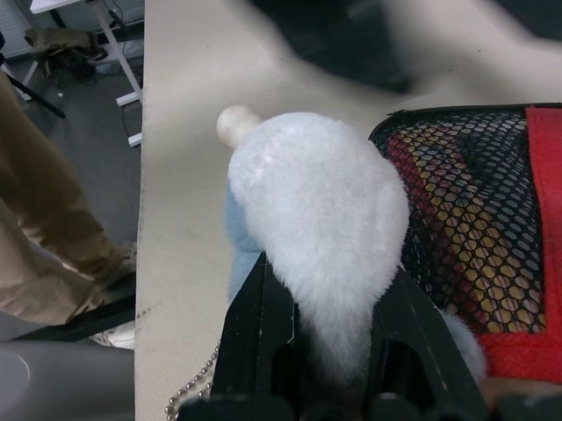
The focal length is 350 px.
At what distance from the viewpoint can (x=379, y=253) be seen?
0.063m

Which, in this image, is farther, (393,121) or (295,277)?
(393,121)

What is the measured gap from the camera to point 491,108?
0.171m

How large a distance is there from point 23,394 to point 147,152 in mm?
204

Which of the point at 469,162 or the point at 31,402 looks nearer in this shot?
the point at 469,162

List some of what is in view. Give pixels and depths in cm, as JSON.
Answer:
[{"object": "fluffy white plush charm", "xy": [320, 228], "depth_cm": 6.2}, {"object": "table tennis paddle", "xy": [474, 238], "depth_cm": 12.2}]

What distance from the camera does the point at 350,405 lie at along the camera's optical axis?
6.3cm

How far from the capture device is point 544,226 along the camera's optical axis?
0.392 feet

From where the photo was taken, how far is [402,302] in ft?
0.212

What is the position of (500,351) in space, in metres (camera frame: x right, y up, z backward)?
(0.064, -0.040, -0.098)

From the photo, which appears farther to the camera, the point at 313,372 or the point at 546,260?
the point at 546,260

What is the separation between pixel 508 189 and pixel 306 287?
111 mm

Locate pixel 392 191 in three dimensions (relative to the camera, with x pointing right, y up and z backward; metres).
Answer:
(0.022, 0.004, -0.065)

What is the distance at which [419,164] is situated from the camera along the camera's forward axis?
0.151 metres

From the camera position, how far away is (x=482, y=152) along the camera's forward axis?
14.8 centimetres

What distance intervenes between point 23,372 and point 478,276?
31.4 cm

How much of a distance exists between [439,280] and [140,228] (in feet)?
0.453

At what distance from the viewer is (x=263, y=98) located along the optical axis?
9.14 inches
